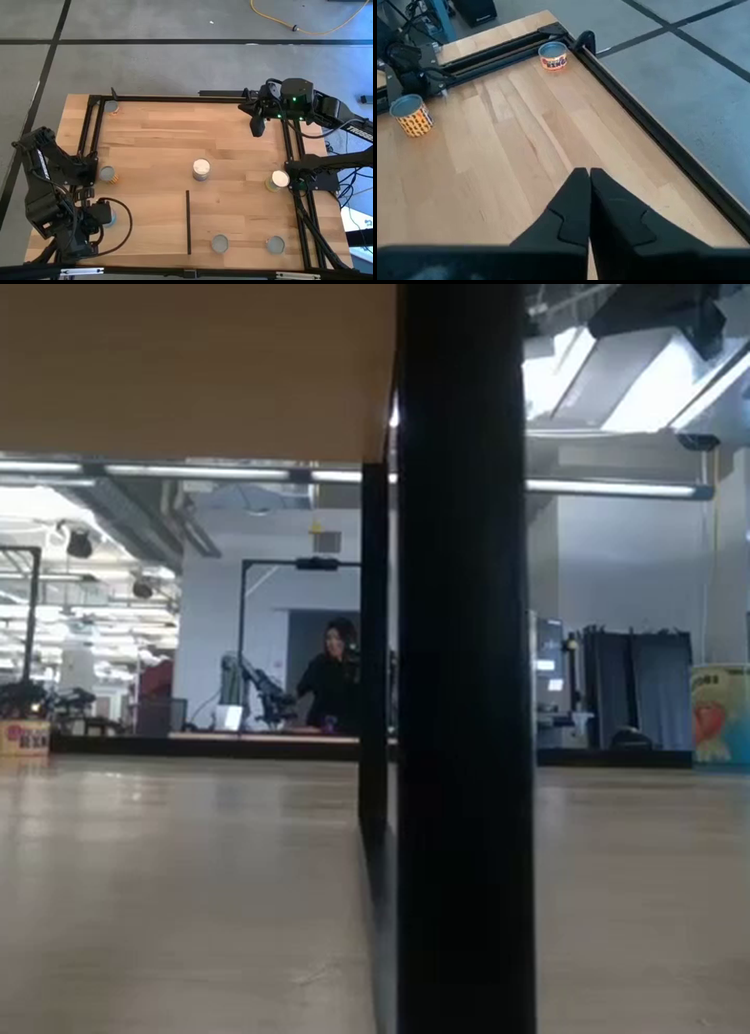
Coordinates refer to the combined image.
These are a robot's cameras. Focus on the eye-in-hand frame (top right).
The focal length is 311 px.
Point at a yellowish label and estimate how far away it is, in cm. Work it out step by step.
Position in the image: (414, 118)
Opposite edges: (404, 129), (429, 115)
Apparent size = √((429 − 404)² + (129 − 115)²) = 29 px
Physical size ≈ 5.6 cm
Depth = focal length × physical size / apparent size = 311 × 5.6 / 29 = 60.1 cm
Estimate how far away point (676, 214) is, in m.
0.449
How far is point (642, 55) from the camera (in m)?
2.099
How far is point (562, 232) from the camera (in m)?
0.063
